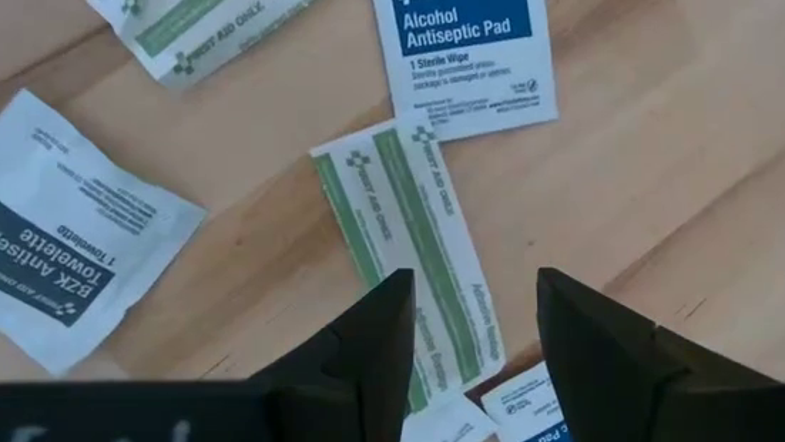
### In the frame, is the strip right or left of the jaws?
left

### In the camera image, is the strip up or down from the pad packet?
down

